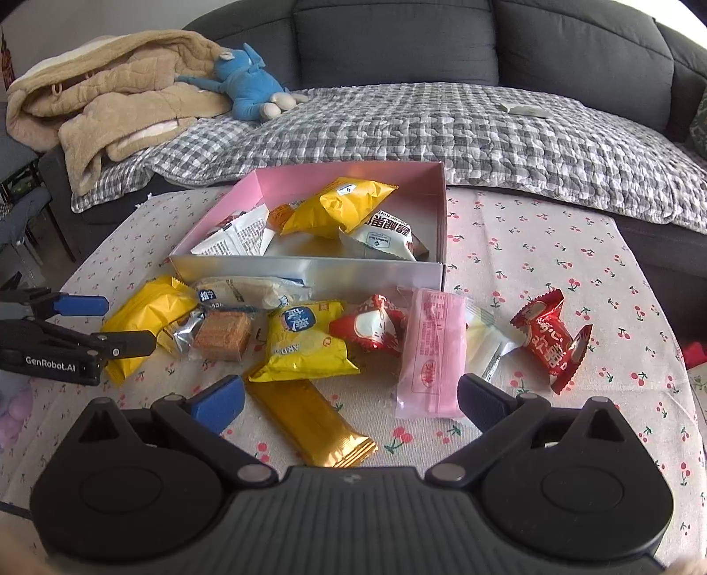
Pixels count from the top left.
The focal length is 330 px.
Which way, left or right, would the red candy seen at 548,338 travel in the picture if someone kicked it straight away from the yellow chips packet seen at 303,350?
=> right
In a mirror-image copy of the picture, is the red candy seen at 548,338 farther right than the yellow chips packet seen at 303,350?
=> no
